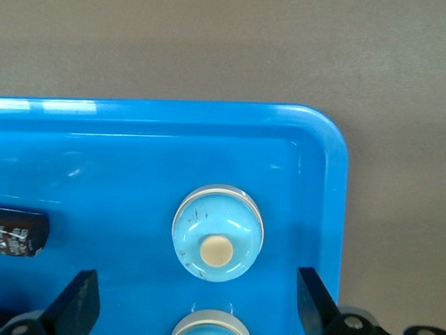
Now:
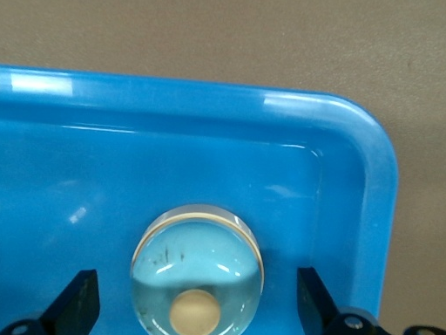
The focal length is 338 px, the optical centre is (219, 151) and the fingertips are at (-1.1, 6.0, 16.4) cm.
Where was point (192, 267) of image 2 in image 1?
[214, 222]
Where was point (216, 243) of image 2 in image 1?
[229, 208]
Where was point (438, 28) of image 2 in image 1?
[378, 50]
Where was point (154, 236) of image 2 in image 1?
[187, 205]
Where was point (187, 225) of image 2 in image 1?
[209, 196]
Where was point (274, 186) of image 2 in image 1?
[267, 167]
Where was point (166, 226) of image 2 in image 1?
[195, 198]
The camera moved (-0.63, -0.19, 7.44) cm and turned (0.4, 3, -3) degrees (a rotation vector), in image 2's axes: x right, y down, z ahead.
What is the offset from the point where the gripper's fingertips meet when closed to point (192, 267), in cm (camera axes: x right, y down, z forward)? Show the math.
Same point in image 1: (214, 222)
Lens distortion: small
Without the rotation = (214, 222) rotated by (-0.4, -3, 3) degrees = (192, 224)
Disparity in y = 224 − 267 = -43 px
Pixels from centre = 224 − 151 = 73 px
Depth = (focal length × move down − pixels from centre × move ahead) ÷ disparity = (338 × (-0.19) − 73 × 7.44) ÷ (-43) = (-64.22 − 543.12) ÷ (-43) = -607.34 ÷ (-43) = 14.1 cm
Right of the camera = (x − centre x) × depth ÷ focal length = (192 − 219) × 14.1 ÷ 338 = -1.1 cm
Down from the camera = (y − centre y) × depth ÷ focal length = (267 − 151) × 14.1 ÷ 338 = 4.8 cm
From the fingertips = (right, down, depth) − fingertips = (-1.1, 4.8, 14.1) − (-1.1, 6.0, 16.4) = (0.0, -1.2, -2.3) cm
Between the fingers? maybe
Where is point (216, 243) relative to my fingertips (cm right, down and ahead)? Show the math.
Same point in image 1: (229, 208)
Lens distortion: small
Without the rotation = (229, 208) rotated by (-0.4, -3, 3) degrees = (208, 210)
Disparity in y = 210 − 243 = -33 px
Pixels from centre = 210 − 151 = 59 px
Depth = (focal length × move down − pixels from centre × move ahead) ÷ disparity = (338 × (-0.19) − 59 × 7.44) ÷ (-33) = (-64.22 − 438.96) ÷ (-33) = -503.18 ÷ (-33) = 15.2 cm
Right of the camera = (x − centre x) × depth ÷ focal length = (216 − 219) × 15.2 ÷ 338 = -0.1 cm
Down from the camera = (y − centre y) × depth ÷ focal length = (243 − 151) × 15.2 ÷ 338 = 4.1 cm
From the fingertips = (right, down, depth) − fingertips = (-0.1, 4.1, 15.2) − (-1.1, 6.0, 16.4) = (1.0, -1.9, -1.2) cm
Between the fingers? no
